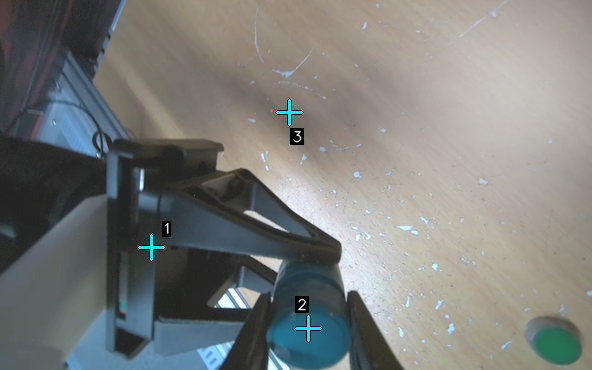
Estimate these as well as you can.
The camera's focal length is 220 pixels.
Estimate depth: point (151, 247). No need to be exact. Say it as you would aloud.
Four inches
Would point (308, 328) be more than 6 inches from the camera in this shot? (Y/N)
N
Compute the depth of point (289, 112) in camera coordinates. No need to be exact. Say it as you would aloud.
Eleven inches
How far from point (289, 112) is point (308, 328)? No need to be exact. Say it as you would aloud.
Nine inches
